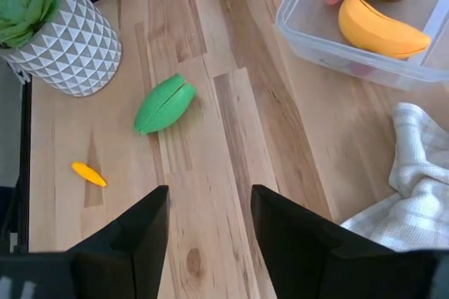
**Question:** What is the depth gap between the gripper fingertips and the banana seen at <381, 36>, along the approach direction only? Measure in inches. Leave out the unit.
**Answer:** 7.5

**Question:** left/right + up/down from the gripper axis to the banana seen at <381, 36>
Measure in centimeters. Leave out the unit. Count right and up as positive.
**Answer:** 17.9, 6.9

